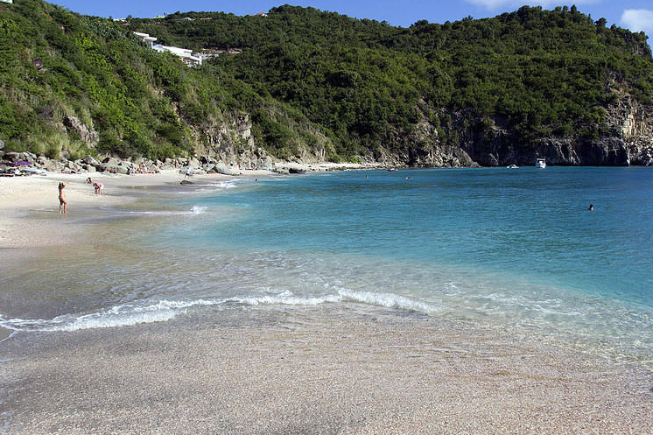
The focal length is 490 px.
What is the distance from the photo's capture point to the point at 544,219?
24093 mm

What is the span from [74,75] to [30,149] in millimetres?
17352

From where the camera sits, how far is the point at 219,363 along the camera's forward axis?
6.12 meters

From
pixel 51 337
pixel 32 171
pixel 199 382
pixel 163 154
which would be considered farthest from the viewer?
pixel 163 154

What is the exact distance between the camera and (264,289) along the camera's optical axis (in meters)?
10.2

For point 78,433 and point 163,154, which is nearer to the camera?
point 78,433

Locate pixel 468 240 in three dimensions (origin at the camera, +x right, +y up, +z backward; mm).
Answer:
(5061, -818, -17279)

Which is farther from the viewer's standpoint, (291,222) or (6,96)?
(6,96)

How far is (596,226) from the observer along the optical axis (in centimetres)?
2126

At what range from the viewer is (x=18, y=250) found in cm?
1332

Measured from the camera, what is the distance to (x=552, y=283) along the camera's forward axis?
11.0 metres

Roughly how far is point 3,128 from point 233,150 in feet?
126

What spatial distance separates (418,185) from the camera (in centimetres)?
5663

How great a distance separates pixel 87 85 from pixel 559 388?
6209 cm

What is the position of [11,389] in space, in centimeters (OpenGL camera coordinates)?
(-327, -180, -528)

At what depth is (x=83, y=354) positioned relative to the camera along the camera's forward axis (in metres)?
6.37

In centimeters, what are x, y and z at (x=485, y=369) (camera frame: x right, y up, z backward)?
(197, -189, -597)

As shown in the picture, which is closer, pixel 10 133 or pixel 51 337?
pixel 51 337

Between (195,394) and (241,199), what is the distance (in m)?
28.1

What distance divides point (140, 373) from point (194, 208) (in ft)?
67.4

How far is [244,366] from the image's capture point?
6.03 meters

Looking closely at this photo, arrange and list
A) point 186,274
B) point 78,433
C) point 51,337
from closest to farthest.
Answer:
point 78,433 < point 51,337 < point 186,274

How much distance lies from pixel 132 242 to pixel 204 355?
10191 mm
